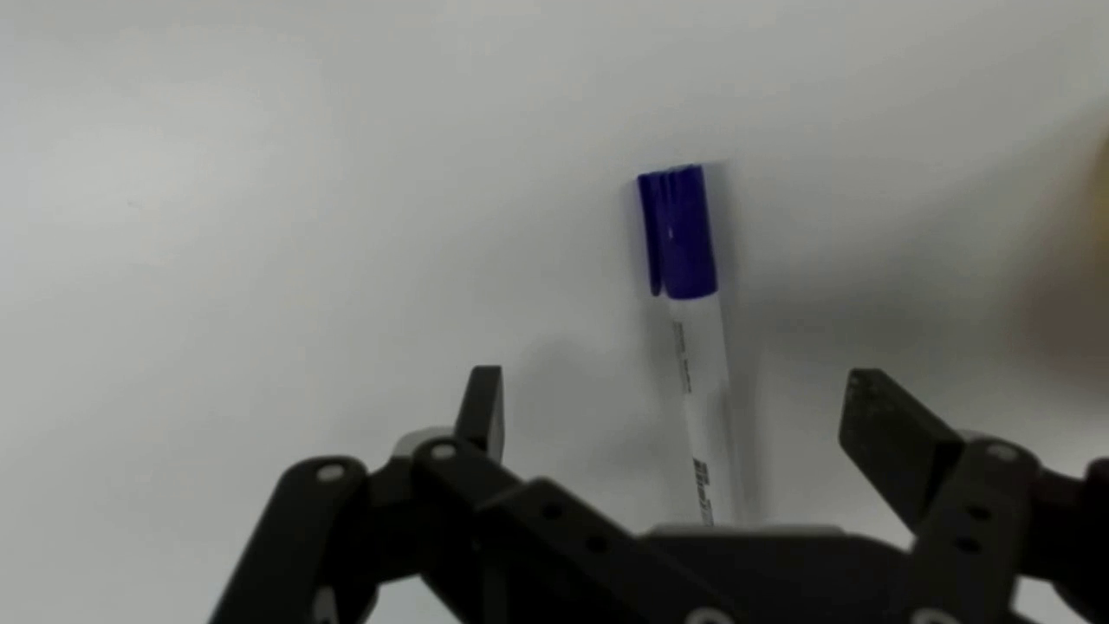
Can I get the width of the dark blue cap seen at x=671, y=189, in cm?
Looks like 1.9 centimeters.
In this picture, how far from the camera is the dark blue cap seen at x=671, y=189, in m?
Roughly 0.181 meters.
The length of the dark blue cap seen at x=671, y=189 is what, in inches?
Roughly 1.5 inches.
